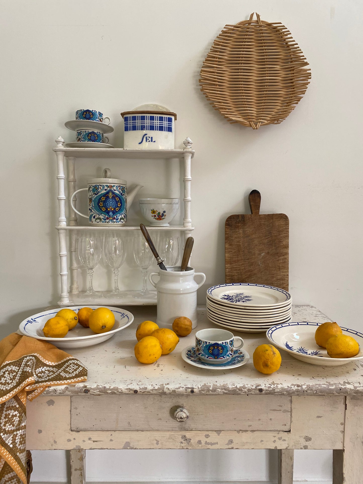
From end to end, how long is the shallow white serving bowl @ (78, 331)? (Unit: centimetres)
around 27.7 centimetres
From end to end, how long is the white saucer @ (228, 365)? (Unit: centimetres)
around 14.5 centimetres
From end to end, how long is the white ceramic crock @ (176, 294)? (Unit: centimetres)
around 16.3 centimetres
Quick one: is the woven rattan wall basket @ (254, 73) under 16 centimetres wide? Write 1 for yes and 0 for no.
0
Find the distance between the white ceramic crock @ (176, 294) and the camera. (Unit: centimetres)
around 116.2 centimetres
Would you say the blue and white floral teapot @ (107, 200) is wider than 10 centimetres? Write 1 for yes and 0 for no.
1
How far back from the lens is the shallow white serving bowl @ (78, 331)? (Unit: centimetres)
around 117.0 centimetres
